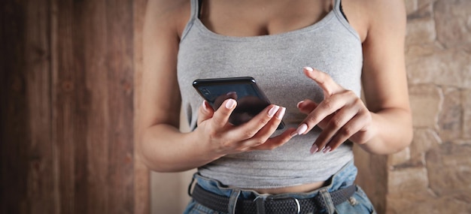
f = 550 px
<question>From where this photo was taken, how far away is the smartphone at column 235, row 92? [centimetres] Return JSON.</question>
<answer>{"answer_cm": 77.1}</answer>
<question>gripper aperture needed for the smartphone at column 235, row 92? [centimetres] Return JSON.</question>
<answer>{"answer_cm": 6.6}</answer>
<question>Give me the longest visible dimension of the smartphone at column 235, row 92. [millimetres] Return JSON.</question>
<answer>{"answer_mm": 140}</answer>
